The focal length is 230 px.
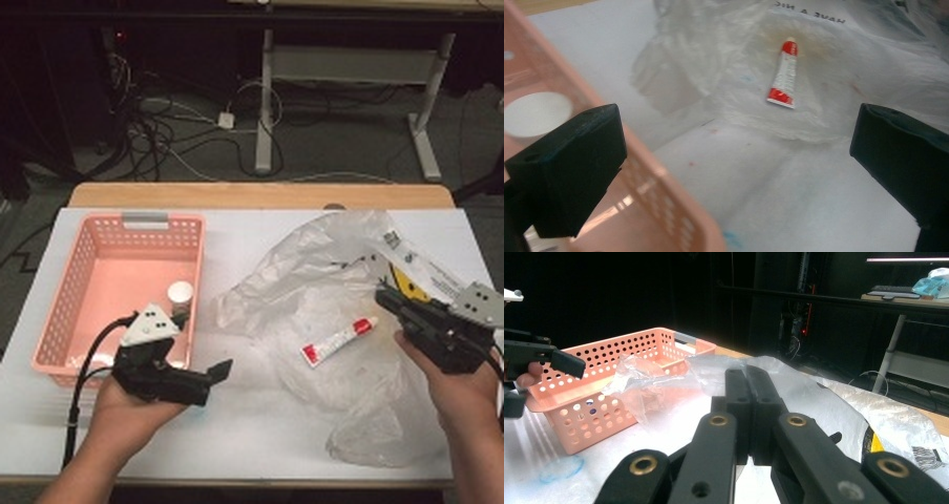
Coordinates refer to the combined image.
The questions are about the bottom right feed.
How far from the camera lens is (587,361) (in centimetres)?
45.8

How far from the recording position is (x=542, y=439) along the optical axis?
33.3 cm

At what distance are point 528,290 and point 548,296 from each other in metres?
0.064

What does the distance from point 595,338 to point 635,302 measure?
289 millimetres

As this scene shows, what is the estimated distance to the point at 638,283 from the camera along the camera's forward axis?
4.044 feet

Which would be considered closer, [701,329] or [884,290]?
[884,290]

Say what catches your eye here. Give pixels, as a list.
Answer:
- crumpled clear plastic bag [803, 394]
- pink perforated basket [598, 398]

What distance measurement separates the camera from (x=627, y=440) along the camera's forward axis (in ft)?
1.075

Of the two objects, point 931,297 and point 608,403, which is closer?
point 608,403

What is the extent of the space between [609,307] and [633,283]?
185mm

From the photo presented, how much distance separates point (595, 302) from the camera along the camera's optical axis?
107.6 cm

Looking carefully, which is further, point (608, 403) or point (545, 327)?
point (545, 327)

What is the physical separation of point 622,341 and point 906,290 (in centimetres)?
127.4

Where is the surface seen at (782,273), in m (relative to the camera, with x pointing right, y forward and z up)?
(0.389, 1.544, 0.716)

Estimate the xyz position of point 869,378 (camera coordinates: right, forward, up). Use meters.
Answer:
(0.986, 1.548, 0.002)

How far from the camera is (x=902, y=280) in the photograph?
139.7 cm

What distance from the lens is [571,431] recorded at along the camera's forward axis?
290 mm

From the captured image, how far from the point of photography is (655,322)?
140.1 cm
